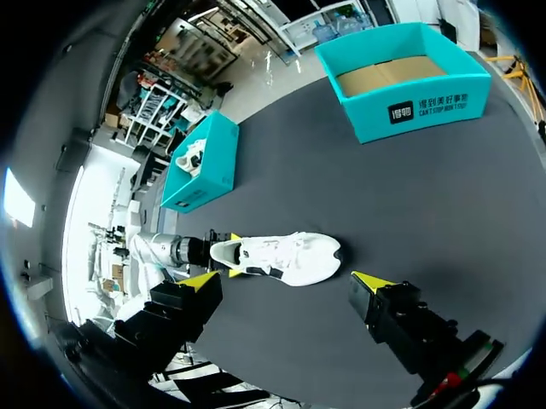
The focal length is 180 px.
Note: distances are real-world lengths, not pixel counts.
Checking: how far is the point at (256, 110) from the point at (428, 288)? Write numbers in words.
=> Two hundred forty-four centimetres
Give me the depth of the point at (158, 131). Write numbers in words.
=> Three hundred seven centimetres
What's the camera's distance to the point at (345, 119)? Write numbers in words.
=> Forty-one centimetres
